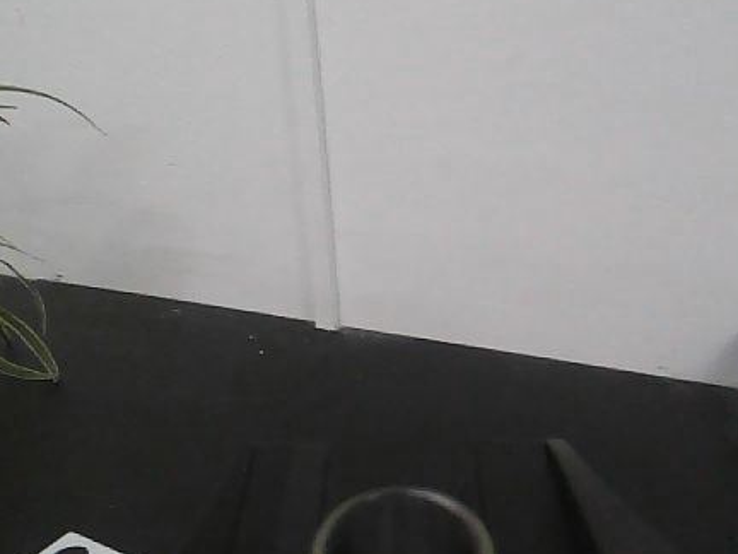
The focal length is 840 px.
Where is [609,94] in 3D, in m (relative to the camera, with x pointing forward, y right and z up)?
(0.729, 0.208, 0.158)

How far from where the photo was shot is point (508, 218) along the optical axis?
814mm

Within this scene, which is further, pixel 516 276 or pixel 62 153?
pixel 62 153

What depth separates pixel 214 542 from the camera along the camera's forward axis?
0.303 ft

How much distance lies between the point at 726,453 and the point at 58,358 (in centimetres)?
67.0

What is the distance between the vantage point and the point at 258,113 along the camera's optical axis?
89.3 centimetres

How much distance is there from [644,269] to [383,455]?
0.296m

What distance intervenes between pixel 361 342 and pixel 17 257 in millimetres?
525

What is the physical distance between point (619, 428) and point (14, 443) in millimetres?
534

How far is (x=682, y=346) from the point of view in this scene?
78.5cm

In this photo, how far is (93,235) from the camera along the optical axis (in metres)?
1.070

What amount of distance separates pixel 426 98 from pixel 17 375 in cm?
49.7

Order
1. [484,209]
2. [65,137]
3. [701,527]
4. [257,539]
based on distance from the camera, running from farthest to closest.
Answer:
[65,137] → [484,209] → [701,527] → [257,539]

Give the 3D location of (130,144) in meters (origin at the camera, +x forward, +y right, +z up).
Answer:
(0.987, -0.275, 0.153)

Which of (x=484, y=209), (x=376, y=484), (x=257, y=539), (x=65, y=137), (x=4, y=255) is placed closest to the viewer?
(x=257, y=539)

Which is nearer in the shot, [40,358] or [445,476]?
[445,476]

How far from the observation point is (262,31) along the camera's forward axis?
2.804ft

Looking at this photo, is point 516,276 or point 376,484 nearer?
point 376,484

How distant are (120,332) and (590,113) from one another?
0.568 metres

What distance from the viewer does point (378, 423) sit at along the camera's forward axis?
2.492 feet

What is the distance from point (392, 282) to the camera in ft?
2.959

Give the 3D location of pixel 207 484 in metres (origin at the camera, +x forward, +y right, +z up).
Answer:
(0.690, -0.131, -0.168)

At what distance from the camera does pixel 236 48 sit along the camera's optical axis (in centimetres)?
87.5
